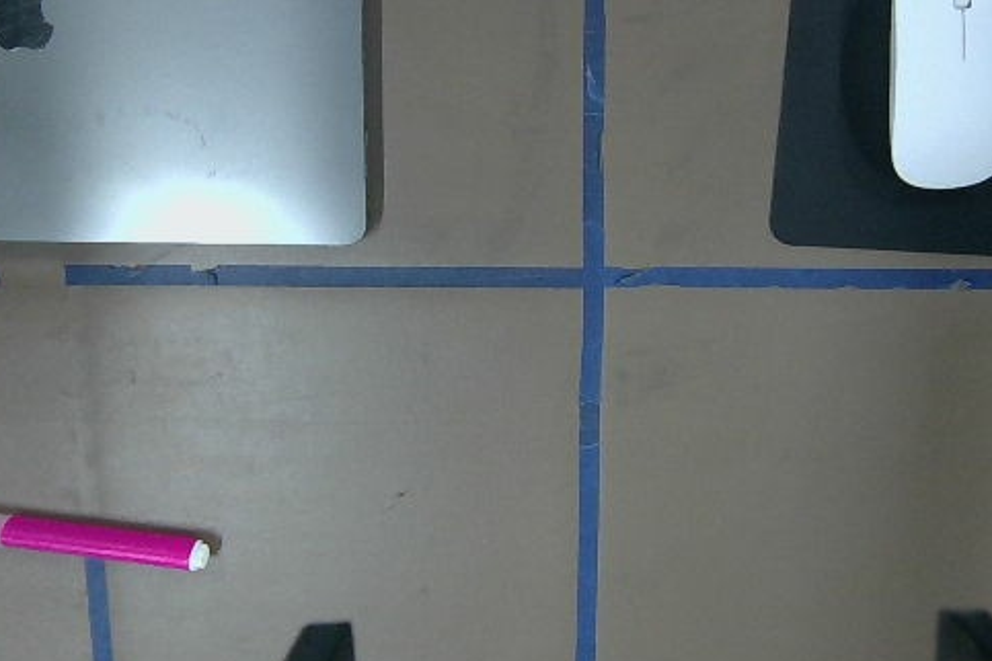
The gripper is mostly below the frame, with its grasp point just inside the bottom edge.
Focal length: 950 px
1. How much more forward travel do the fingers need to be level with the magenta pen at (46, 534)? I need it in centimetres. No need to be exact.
30 cm
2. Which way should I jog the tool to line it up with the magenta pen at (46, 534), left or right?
left
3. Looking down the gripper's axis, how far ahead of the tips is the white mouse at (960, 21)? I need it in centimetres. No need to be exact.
27 cm
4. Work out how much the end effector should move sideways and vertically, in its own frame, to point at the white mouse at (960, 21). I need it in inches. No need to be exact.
right: 6 in and up: 6 in
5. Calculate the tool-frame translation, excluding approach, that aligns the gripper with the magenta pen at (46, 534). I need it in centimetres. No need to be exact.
left: 27 cm and down: 9 cm
